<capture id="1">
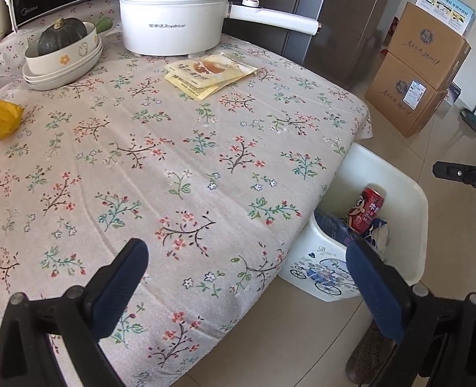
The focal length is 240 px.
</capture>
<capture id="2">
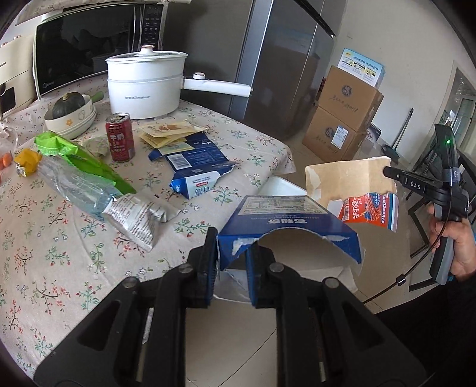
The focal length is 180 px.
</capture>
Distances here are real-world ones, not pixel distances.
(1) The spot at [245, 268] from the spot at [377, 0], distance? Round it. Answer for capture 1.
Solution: 39 in
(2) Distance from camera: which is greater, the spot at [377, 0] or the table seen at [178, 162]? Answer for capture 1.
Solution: the spot at [377, 0]
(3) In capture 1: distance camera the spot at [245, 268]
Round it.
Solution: 8 in
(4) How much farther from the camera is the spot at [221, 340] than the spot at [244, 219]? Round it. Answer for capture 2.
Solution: 9 in
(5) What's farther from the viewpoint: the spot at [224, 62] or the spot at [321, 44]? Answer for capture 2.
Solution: the spot at [321, 44]
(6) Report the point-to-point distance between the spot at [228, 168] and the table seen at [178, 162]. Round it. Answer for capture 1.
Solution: 2 in
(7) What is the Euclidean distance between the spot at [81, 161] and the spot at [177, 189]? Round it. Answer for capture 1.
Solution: 5 in
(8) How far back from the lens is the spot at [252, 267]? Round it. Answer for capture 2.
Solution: 3 in
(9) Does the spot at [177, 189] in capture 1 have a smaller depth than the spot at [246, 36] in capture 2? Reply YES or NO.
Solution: YES
